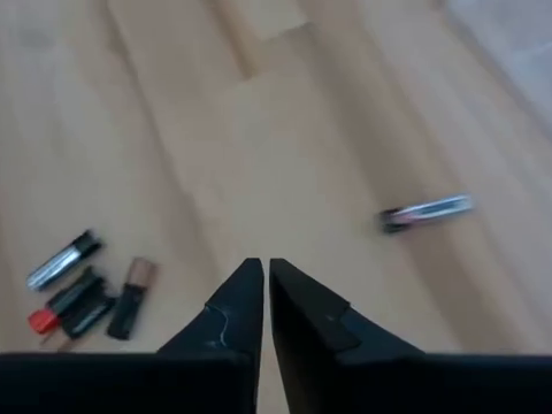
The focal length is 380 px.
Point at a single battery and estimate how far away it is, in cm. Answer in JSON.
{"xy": [427, 212], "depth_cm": 22.2}
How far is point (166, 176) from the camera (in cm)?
25.2
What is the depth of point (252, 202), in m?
0.241
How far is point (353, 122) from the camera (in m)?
0.251
